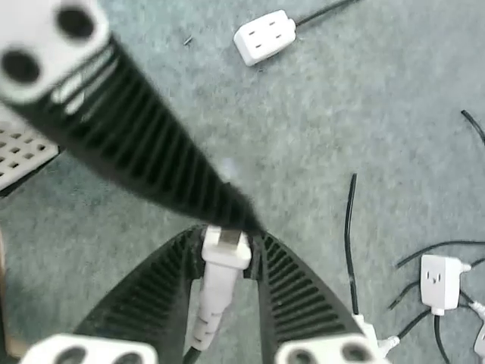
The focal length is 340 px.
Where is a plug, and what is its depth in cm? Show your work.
Position in the image: (270, 33)
Opposite edges: (239, 49), (294, 22)
Size in pixels = sqrt((294 - 239)^2 + (49 - 22)^2) = 61 px
Actual size: about 5.7 cm
Depth = focal length * actual size / size in pixels = 340 * 5.7 / 61 = 31.8 cm
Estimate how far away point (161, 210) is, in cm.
27.5
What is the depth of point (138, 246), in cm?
26.7
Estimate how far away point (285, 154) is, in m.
0.32
